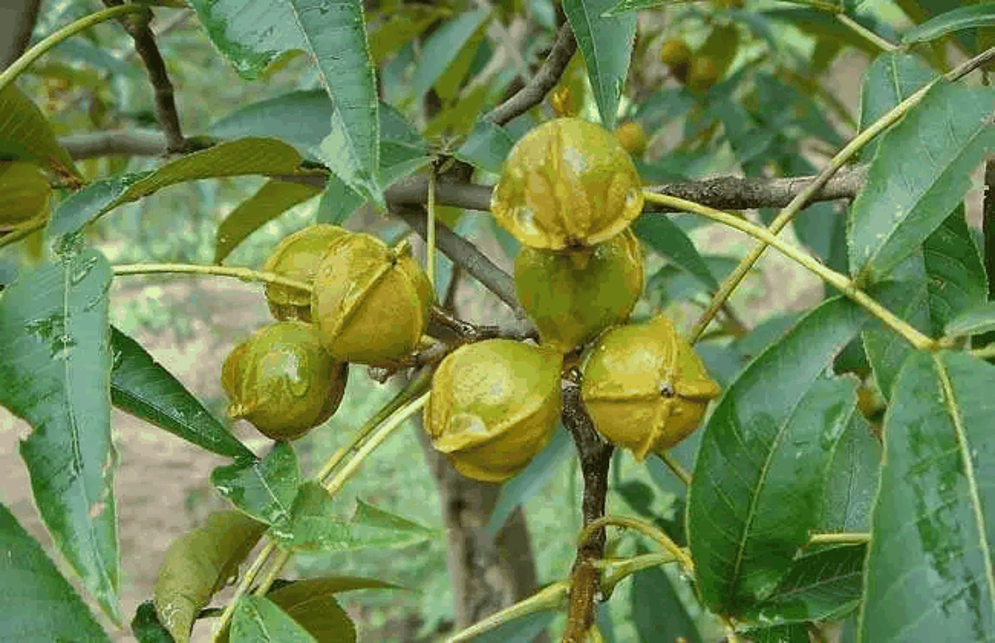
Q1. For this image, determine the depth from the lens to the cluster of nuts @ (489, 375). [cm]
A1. 41.7

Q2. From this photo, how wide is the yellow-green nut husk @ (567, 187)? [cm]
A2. 3.2

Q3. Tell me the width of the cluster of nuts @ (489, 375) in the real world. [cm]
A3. 9.8

